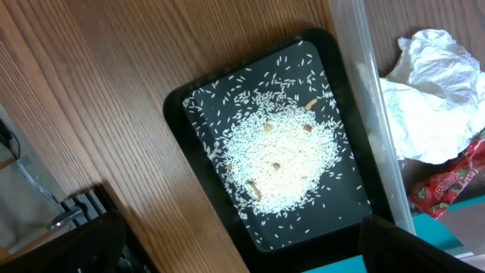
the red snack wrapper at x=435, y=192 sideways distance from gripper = 219mm to the right
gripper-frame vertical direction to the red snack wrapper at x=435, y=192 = down
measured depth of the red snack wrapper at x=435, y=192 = 280mm
